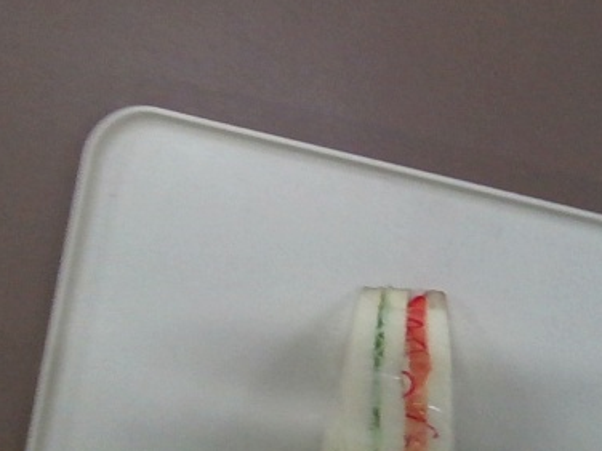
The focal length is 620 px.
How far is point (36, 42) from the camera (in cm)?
34.4
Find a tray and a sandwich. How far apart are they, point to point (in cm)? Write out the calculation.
Tray: at (188, 283), depth ≈ 35.4 cm
Sandwich: at (389, 427), depth ≈ 32.7 cm
Difference across the image ≈ 13.5 cm
Depth difference = 35.4 - 32.7 = 2.7 cm
Straight-line distance = √(difference across the image² + depth difference²) = √(13.5² + 2.7²) = 13.8 cm
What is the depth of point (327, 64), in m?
0.341
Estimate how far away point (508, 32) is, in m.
0.337
